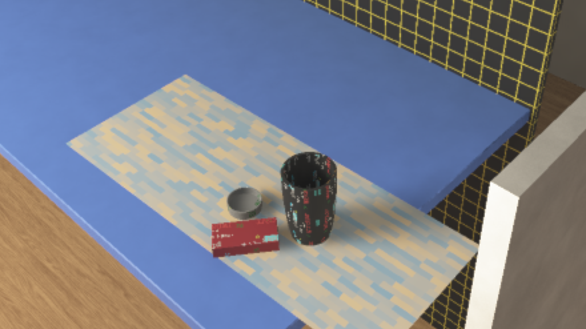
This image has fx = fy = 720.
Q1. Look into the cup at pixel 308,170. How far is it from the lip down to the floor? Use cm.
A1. 12

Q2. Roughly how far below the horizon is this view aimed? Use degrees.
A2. 43

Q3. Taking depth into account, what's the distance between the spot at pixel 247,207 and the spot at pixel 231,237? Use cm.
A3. 8

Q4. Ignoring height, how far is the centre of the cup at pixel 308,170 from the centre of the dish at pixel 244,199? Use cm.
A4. 12

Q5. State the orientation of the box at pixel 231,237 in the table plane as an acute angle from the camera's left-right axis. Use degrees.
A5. 5

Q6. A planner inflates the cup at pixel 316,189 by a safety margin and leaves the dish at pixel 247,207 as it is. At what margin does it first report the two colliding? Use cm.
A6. 5

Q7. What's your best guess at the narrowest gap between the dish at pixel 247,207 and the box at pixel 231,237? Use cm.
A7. 2

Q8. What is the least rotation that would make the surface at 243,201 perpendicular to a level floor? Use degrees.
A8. 88

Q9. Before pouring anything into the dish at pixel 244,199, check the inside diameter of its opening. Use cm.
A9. 5

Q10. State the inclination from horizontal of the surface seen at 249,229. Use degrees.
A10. 0

